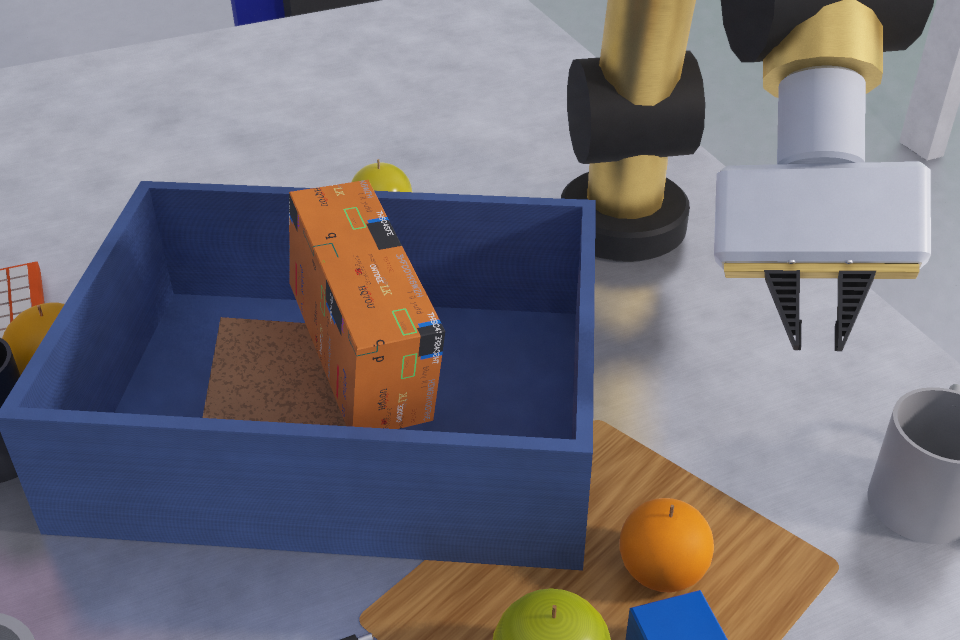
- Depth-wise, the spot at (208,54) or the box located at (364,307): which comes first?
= box located at (364,307)
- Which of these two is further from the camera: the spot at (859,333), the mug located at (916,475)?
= spot at (859,333)
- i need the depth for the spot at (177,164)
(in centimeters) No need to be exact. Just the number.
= 122
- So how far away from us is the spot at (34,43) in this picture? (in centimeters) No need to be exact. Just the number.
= 340
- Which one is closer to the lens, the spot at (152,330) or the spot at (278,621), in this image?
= spot at (278,621)
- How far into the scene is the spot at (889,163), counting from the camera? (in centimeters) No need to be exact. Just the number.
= 68
